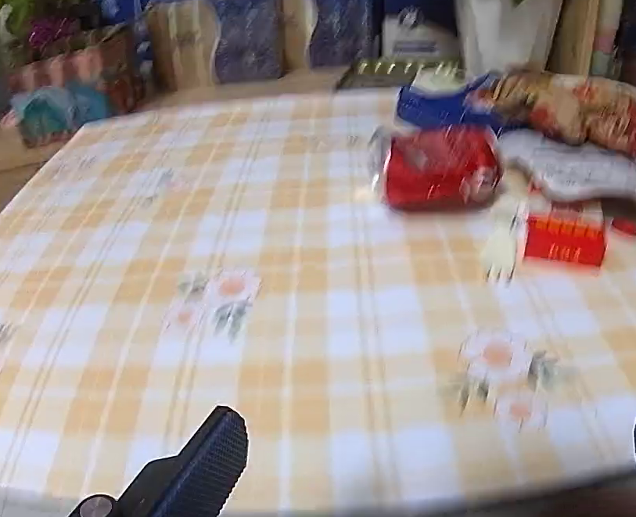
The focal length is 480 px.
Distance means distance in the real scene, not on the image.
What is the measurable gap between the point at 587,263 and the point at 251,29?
0.689 meters

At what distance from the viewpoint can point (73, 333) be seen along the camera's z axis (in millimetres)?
297

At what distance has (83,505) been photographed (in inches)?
2.88

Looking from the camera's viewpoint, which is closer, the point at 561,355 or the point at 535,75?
the point at 561,355

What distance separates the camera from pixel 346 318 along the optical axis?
0.284m

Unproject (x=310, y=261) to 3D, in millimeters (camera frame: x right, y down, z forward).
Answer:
(-5, 2, 331)

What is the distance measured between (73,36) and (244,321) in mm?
831

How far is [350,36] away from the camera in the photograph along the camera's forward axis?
812 mm

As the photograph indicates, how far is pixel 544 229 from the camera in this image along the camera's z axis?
29.9cm

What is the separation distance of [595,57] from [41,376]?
0.817 m

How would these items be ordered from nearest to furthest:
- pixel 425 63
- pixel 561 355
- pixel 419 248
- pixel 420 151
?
pixel 561 355, pixel 419 248, pixel 420 151, pixel 425 63

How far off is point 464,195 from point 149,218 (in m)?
0.264

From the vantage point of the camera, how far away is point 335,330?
27.7cm

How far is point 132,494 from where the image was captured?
0.252ft

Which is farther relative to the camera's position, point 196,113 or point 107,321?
point 196,113

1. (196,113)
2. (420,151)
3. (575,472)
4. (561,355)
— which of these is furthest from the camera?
(196,113)

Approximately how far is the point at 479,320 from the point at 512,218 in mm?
121

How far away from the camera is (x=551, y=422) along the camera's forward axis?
206 millimetres

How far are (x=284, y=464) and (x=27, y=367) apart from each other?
19.3cm

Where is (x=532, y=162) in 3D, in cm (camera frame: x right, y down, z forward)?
(17.7, -8.3, 37.0)

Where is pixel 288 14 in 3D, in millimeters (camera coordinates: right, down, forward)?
(-74, -434, 790)

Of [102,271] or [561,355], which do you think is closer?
[561,355]

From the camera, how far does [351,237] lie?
0.350 m
